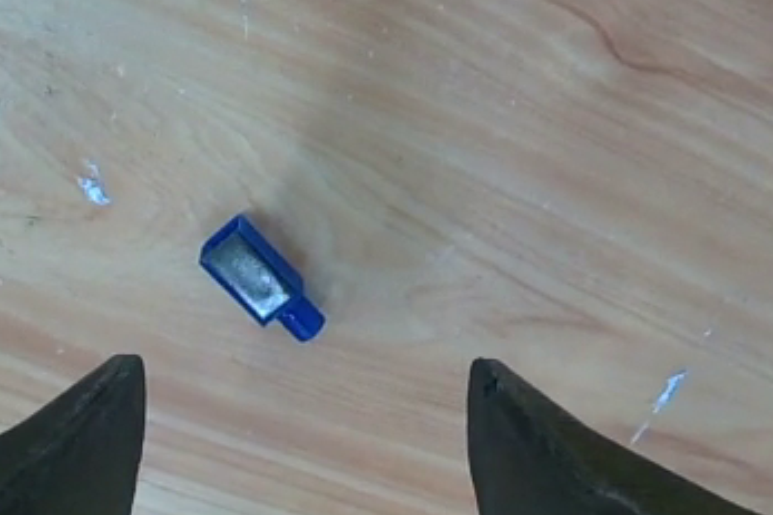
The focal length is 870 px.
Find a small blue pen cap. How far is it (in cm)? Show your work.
Position in the image: (241, 261)
Opposite edges: (216, 234), (315, 333)
Apparent size = sqrt((315 - 216)**2 + (333 - 234)**2) = 140 px
Real size ~ 3.4 cm
Depth = focal length * real size / apparent size = 870 * 3.4 / 140 = 21.1 cm
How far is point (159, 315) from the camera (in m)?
0.216
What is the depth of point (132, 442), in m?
0.138
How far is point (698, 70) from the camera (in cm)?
19.9
